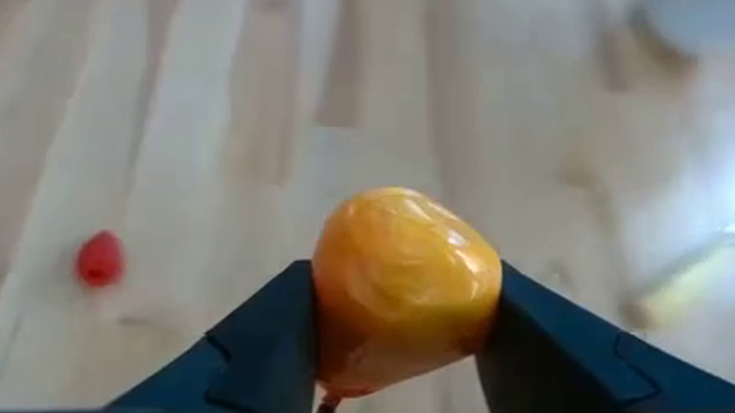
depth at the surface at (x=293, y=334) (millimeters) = 77
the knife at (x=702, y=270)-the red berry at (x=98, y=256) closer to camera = red berry
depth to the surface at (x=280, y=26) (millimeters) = 415
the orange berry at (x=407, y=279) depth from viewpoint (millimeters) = 84
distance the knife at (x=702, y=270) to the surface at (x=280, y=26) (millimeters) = 325
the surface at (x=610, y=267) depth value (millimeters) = 384
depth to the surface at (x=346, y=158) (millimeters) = 372
